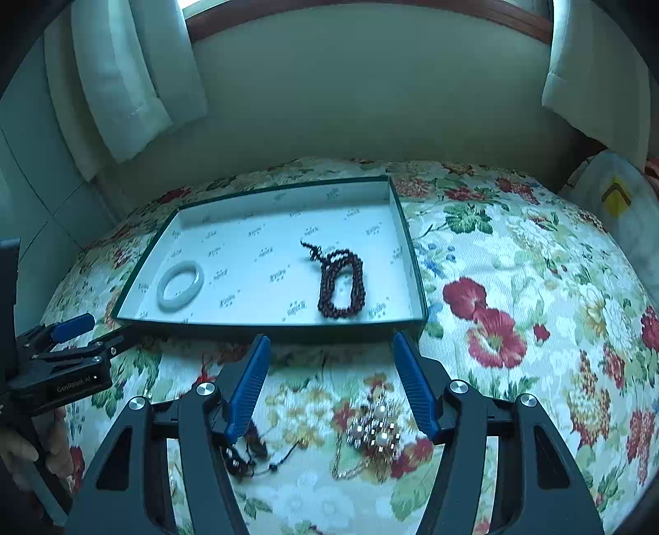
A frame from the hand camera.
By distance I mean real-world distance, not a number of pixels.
The straight-line distance between the spot at pixel [321, 302] and the spot at pixel [504, 377] is 0.17 meters.
The spot at pixel [174, 309] has a depth from the camera of 0.25 meters.
For the spot at pixel [295, 100] versus the spot at pixel [227, 273], the deeper object is the spot at pixel [295, 100].
The camera sees the spot at pixel [321, 302] at a depth of 0.22 meters.
Depth comparison of the spot at pixel [518, 141] and the spot at pixel [504, 377]: the farther is the spot at pixel [518, 141].
Relative to the camera, the spot at pixel [233, 128] sits at a depth of 0.47 meters.
